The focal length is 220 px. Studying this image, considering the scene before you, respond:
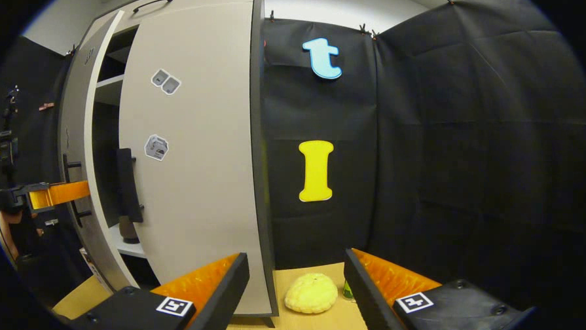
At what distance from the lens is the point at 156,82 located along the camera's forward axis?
277mm

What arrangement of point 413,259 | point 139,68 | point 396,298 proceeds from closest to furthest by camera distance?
point 396,298 → point 139,68 → point 413,259

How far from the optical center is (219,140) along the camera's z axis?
31.3cm

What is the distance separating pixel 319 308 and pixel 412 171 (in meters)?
0.787

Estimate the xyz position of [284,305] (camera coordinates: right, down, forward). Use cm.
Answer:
(-2.5, 49.9, 51.3)

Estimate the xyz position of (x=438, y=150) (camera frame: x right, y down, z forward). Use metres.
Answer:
(0.633, -0.069, 0.747)

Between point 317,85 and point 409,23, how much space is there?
0.682 meters

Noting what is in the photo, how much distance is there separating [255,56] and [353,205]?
942mm

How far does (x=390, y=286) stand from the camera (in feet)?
0.273

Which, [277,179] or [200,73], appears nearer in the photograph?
[200,73]

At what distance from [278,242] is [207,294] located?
0.978 meters

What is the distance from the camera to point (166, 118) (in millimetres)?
291

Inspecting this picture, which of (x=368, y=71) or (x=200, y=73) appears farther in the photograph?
(x=368, y=71)

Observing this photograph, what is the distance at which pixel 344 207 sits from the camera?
1.030 meters

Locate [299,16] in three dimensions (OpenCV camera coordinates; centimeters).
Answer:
(4.0, -95.9, 89.7)

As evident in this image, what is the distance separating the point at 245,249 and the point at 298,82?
85.7 cm

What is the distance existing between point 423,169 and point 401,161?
0.137 m

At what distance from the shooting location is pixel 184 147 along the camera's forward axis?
0.996ft

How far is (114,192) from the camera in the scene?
0.486 m

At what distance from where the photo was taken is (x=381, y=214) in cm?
102.4

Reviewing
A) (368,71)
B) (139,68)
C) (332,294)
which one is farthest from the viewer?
(368,71)

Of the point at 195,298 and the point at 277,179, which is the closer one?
the point at 195,298

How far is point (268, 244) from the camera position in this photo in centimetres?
35.2
